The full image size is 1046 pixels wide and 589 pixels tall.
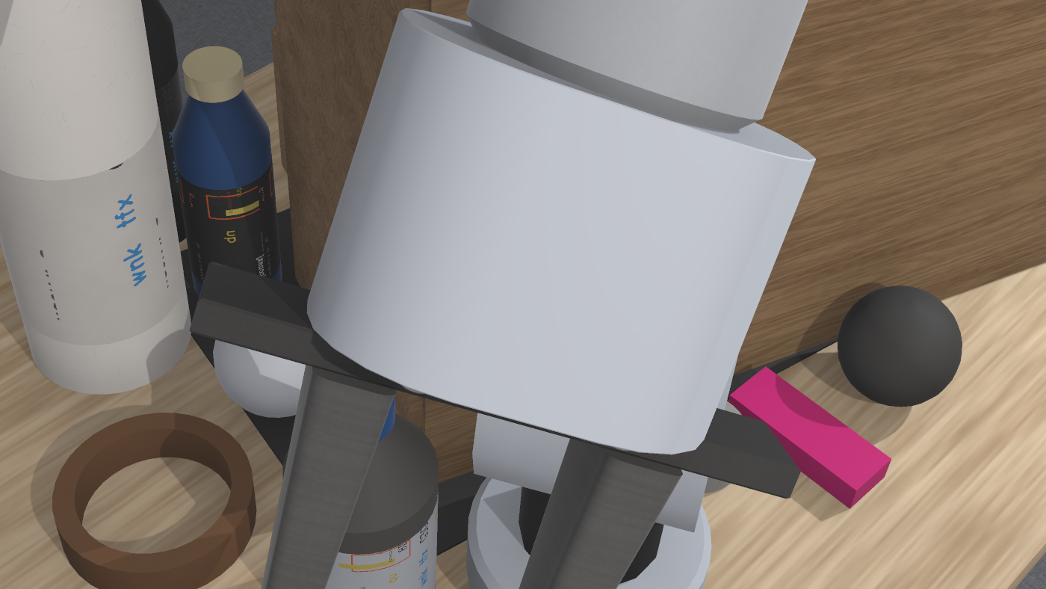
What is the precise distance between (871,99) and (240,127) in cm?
31.9

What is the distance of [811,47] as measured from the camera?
0.666 m

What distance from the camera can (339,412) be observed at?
0.233 metres

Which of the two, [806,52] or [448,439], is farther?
[448,439]

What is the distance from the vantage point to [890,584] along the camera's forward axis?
74.3cm

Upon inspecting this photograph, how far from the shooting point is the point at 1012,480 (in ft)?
2.604

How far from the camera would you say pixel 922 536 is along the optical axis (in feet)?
2.511

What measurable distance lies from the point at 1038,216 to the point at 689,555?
32.6cm

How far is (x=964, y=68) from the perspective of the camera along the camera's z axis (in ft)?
2.401

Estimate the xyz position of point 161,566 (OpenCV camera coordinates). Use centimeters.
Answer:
(-17.2, 12.9, 69.9)

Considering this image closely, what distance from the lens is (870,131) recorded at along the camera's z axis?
73.1 centimetres

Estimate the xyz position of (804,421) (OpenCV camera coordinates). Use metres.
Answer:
(0.151, 0.068, 0.793)

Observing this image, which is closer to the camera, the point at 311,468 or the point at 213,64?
the point at 311,468

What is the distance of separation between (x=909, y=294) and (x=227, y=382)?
365mm

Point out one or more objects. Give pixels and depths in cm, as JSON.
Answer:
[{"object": "ball", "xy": [899, 346], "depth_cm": 77.9}, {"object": "block", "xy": [813, 437], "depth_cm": 78.6}]

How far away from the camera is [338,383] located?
0.231 m

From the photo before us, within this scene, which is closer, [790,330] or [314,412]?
[314,412]

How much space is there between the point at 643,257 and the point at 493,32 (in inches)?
1.60
